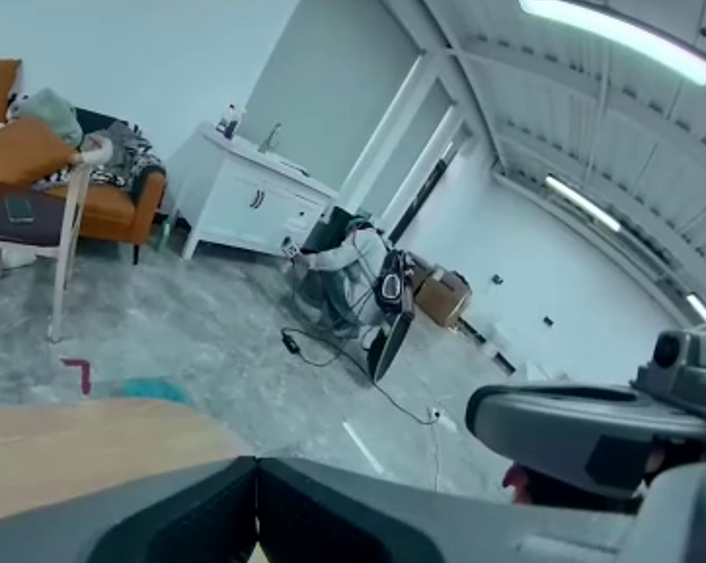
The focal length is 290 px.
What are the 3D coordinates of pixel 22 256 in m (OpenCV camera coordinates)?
(-1.379, -0.157, 0.752)

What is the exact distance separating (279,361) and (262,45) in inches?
80.74

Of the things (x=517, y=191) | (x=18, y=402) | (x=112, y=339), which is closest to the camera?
(x=18, y=402)

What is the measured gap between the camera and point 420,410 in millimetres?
1937

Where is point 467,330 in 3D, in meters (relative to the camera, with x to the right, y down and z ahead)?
(2.097, 0.847, 5.502)

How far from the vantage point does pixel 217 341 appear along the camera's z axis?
1.26 metres

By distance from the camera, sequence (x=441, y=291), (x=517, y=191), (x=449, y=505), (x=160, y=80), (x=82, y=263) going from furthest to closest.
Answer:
(x=517, y=191), (x=441, y=291), (x=160, y=80), (x=82, y=263), (x=449, y=505)

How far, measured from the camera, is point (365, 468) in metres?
1.19

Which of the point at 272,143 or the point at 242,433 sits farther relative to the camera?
the point at 272,143

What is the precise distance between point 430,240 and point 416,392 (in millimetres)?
3591

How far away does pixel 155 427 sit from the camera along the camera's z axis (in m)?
0.35

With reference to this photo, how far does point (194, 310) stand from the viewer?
132.8cm

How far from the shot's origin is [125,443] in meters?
0.29

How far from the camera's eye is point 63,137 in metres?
0.93

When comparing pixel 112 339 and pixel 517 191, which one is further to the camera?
pixel 517 191

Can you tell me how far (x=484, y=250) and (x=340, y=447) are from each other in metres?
5.18

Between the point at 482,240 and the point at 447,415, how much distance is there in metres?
4.22

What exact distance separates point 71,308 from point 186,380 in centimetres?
58.0

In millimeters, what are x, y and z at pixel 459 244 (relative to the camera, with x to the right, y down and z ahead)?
(2019, -703, 5807)

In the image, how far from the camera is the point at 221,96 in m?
1.69

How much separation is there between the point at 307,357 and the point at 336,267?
0.56 meters

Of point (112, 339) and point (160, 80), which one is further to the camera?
point (160, 80)

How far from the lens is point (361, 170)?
10.627 feet
